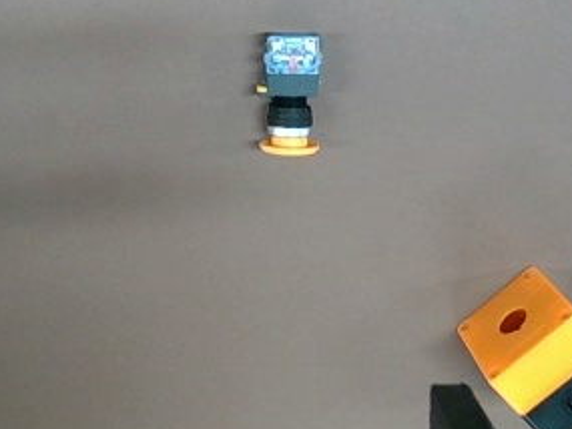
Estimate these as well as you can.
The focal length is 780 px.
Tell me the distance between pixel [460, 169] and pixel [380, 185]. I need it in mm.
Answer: approx. 56 millimetres
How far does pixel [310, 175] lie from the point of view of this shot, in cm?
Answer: approx. 52.8 centimetres
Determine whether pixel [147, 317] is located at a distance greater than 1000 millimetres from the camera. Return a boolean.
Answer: false
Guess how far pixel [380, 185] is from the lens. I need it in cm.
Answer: approx. 53.4 centimetres
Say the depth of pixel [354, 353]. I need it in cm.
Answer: approx. 57.5 centimetres
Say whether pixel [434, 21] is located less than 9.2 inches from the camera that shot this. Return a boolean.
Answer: false
